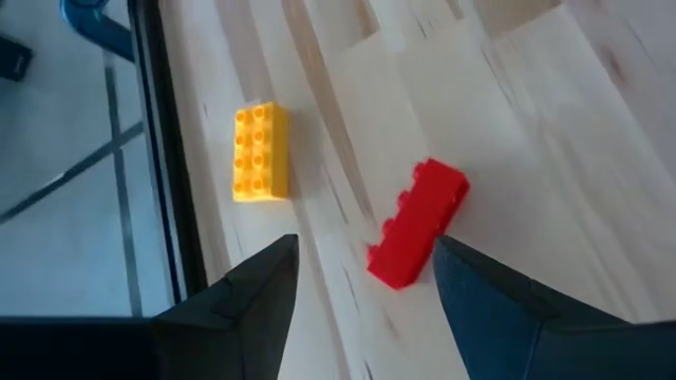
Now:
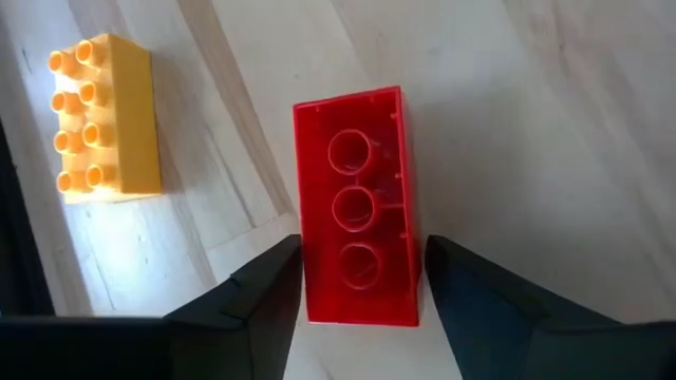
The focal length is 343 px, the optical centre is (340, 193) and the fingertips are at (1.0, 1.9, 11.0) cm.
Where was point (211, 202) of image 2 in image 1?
[320, 206]
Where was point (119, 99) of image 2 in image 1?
[274, 140]
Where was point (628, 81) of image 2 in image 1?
[581, 160]
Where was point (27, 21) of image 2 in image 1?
[210, 90]
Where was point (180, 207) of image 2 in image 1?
[298, 208]
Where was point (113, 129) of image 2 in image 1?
[269, 157]
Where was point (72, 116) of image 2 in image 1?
[246, 148]
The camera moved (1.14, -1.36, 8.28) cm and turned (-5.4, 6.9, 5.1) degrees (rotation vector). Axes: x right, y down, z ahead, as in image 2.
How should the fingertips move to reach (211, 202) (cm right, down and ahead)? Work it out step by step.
In image 1: (320, 206)
Lens distortion: small
With the camera's turn undone = (320, 206) rotated by (5.4, -6.9, -5.1) degrees = (278, 177)
Disparity in x = 278 − 211 = 67 px
Pixels from centre = 278 − 340 = -62 px
Depth = (focal length × move right − pixels from centre × move ahead) ÷ disparity = (343 × 1.14 − (-62) × 8.28) ÷ 67 = (391.02 − (-513.36)) ÷ 67 = 904.38 ÷ 67 = 13.5 cm
Right of the camera = (x − centre x) × depth ÷ focal length = (211 − 340) × 13.5 ÷ 343 = -5.1 cm
Down from the camera = (y − centre y) × depth ÷ focal length = (202 − 193) × 13.5 ÷ 343 = 0.4 cm
Offset = (right, down, depth) − fingertips = (-5.1, 0.4, 13.5) − (1.0, 1.9, 11.0) = (-6.1, -1.5, 2.5) cm
Between the fingers? no
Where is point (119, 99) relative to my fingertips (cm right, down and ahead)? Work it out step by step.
In image 1: (274, 140)
Lens distortion: small
With the camera's turn undone = (274, 140) rotated by (5.4, -6.9, -5.1) degrees = (222, 112)
Disparity in x = 222 − 119 = 103 px
Pixels from centre = 222 − 340 = -118 px
Depth = (focal length × move right − pixels from centre × move ahead) ÷ disparity = (343 × 1.14 − (-118) × 8.28) ÷ 103 = (391.02 − (-977.04)) ÷ 103 = 1368.06 ÷ 103 = 13.3 cm
Right of the camera = (x − centre x) × depth ÷ focal length = (119 − 340) × 13.3 ÷ 343 = -8.6 cm
Down from the camera = (y − centre y) × depth ÷ focal length = (99 − 193) × 13.3 ÷ 343 = -3.6 cm
Offset = (right, down, depth) − fingertips = (-8.6, -3.6, 13.3) − (1.0, 1.9, 11.0) = (-9.6, -5.5, 2.3) cm
Between the fingers? no
